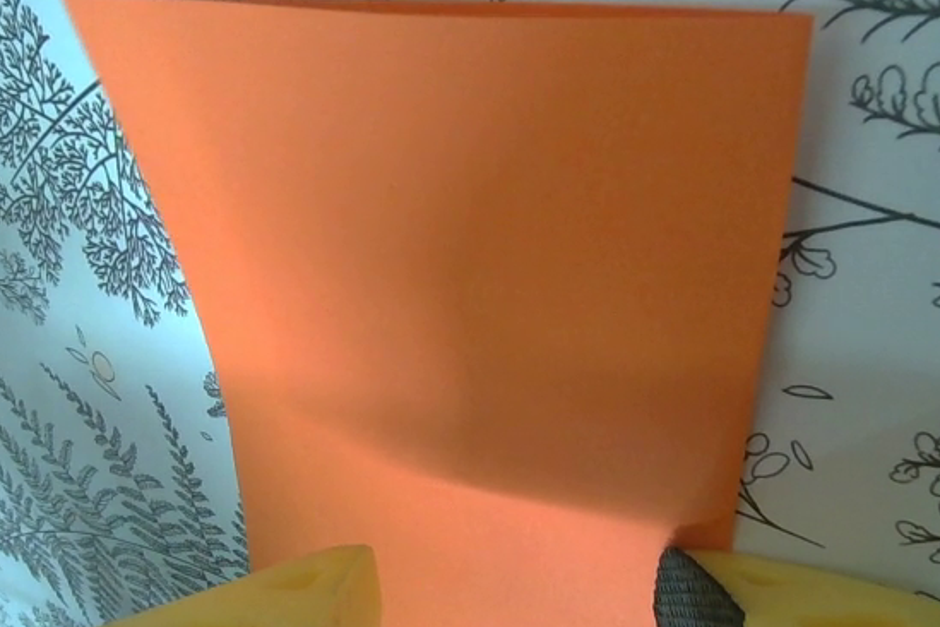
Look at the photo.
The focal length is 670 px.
As far as I can tell, the orange sheet seen at x=476, y=232 is 8.4 cm from the camera.
The vertical component of the orange sheet seen at x=476, y=232's offset from the gripper axis, in the wrist image, is 4.6 cm up.
Measured sideways from the fingers, the position of the orange sheet seen at x=476, y=232 is 0.7 cm left.
